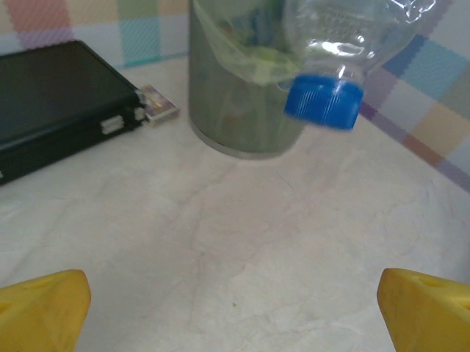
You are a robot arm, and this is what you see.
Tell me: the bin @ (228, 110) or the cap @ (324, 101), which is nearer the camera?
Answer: cap
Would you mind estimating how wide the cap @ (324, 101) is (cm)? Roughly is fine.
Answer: 2
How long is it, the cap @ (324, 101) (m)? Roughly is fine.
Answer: 0.03
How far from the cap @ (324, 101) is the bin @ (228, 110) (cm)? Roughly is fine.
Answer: 30
